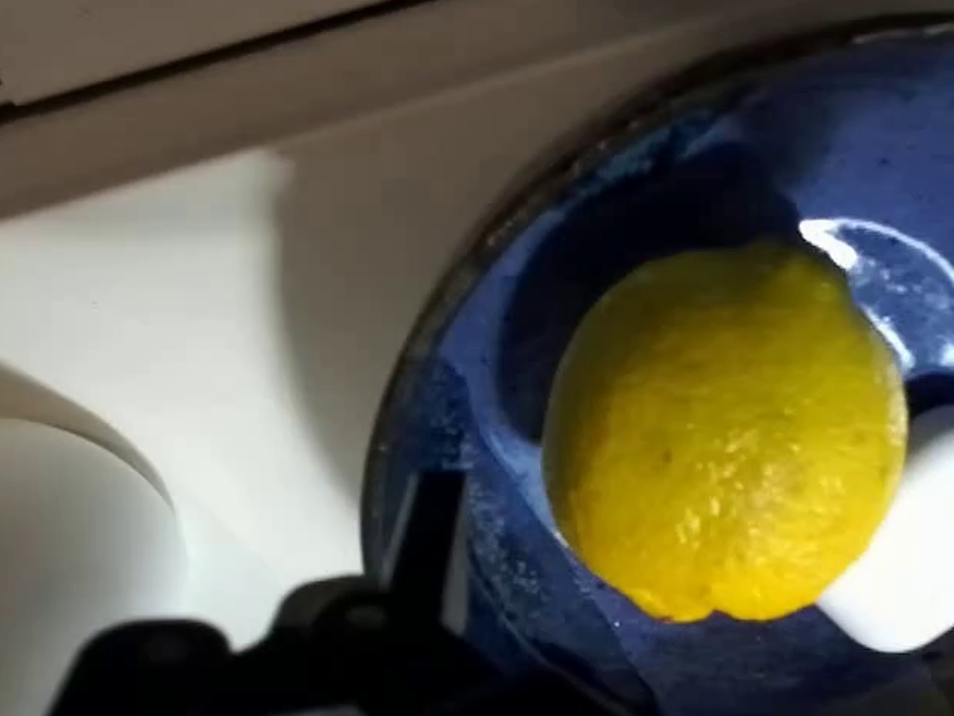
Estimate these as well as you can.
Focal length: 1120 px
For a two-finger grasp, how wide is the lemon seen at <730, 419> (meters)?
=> 0.068 m
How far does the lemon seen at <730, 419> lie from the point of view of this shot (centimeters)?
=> 19.6 cm
